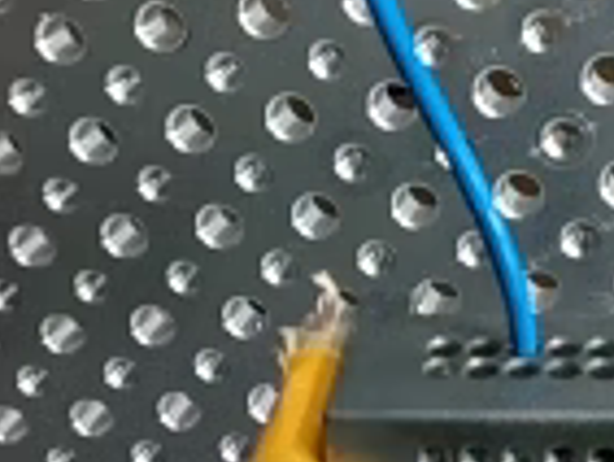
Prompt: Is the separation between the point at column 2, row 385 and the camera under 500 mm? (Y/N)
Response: Y.

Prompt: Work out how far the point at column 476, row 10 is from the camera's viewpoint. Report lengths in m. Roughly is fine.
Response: 0.23 m.

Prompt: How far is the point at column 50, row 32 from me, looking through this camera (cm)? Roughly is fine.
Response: 26 cm.

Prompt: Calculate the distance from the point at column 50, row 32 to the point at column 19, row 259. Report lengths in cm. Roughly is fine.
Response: 5 cm.

